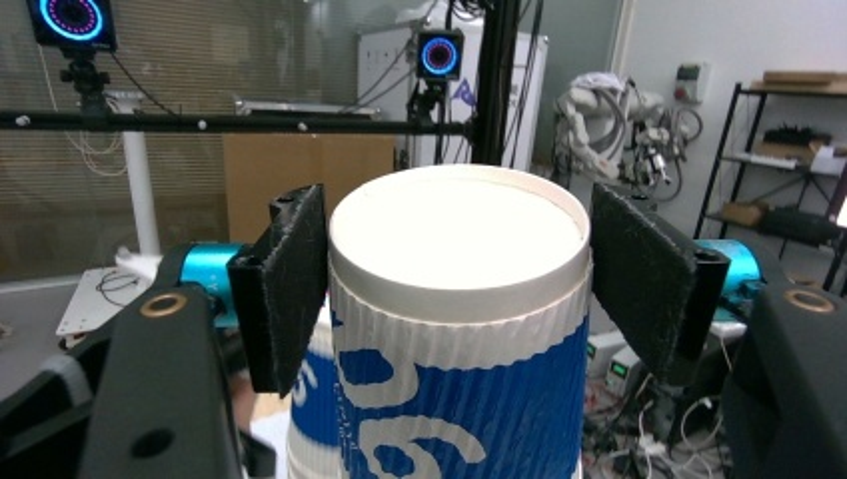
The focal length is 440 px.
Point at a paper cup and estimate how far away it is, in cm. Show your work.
Location: (460, 256)
Edges: (334, 322), (586, 322)
Span in pixels = 586 - 334 = 252 px
Physical span ≈ 5.2 cm
Distance from the camera = focal length · physical span / span in pixels = 440 · 5.2 / 252 = 9.1 cm
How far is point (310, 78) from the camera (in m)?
2.417
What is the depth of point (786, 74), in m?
2.475
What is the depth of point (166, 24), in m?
2.043
